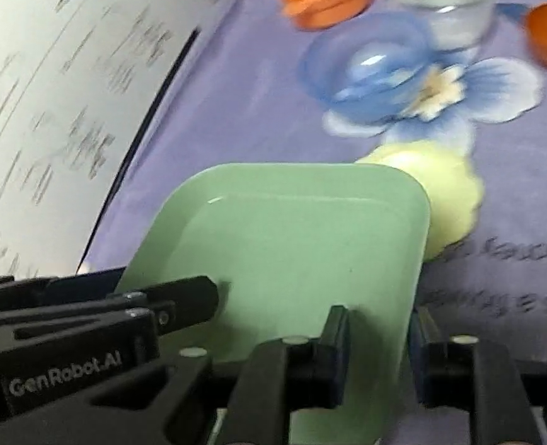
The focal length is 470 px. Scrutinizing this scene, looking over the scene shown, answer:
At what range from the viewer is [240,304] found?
186 mm

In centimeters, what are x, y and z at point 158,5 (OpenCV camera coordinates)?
(-13.7, -23.3, 46.9)

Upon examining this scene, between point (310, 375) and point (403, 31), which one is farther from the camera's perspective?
point (403, 31)

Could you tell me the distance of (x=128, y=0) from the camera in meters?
0.444

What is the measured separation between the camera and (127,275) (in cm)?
20.6

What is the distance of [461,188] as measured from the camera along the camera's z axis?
27.6 cm

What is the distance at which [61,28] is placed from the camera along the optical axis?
0.405 m

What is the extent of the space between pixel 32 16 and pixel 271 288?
39.0 cm

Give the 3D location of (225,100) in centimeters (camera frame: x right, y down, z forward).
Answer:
(-4.8, -11.3, 43.2)

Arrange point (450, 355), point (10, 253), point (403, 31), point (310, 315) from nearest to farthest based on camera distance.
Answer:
point (450, 355), point (310, 315), point (403, 31), point (10, 253)

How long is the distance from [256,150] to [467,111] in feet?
0.556

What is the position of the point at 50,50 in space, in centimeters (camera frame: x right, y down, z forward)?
(-22.6, -16.0, 40.0)

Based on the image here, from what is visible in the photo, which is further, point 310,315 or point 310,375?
point 310,315

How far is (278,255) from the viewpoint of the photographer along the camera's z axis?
0.194m

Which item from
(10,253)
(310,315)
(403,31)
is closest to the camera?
(310,315)

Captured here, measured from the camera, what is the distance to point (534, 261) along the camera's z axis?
23.7cm

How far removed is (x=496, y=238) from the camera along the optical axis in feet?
0.835

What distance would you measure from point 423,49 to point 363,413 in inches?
11.20

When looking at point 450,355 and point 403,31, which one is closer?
point 450,355

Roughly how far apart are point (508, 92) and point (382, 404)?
0.901ft

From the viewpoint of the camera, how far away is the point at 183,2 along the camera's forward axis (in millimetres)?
493

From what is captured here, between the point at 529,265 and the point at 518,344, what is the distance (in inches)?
1.91

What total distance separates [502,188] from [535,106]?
0.268ft
